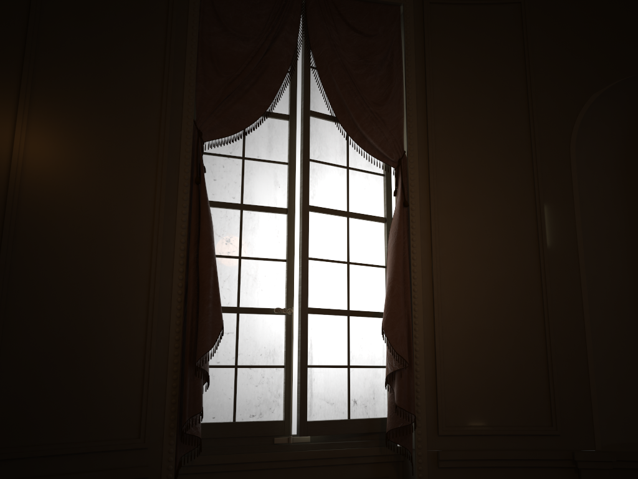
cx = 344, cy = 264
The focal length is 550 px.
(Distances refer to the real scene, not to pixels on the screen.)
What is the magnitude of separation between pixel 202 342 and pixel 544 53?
111 inches

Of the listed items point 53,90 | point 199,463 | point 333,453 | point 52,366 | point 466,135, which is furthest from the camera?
point 466,135

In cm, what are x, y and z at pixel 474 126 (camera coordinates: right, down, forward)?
(83, -88, 354)

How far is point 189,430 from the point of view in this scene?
2740 mm

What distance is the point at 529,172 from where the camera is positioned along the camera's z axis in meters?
3.46

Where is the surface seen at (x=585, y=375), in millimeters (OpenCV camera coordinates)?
(1395, 639, 3191)

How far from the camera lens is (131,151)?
283cm

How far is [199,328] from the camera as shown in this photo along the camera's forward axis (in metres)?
2.72

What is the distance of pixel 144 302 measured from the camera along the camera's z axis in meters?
2.74

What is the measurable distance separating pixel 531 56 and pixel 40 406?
11.2 feet

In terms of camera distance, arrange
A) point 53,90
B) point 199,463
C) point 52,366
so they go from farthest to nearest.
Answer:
1. point 199,463
2. point 53,90
3. point 52,366

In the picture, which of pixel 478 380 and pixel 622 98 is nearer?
pixel 478 380

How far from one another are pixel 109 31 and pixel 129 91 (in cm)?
32

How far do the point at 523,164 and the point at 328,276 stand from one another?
1419 millimetres

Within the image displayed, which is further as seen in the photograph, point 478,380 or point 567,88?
point 567,88

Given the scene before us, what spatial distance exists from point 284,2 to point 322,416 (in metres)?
2.53

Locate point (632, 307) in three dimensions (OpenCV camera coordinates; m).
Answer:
(1.88, 0.28, 3.61)

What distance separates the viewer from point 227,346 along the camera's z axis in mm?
3140

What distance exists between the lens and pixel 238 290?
321 centimetres

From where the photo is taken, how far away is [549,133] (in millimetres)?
3499

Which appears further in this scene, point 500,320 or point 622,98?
point 622,98

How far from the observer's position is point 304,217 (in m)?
3.30

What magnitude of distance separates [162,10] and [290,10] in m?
0.79
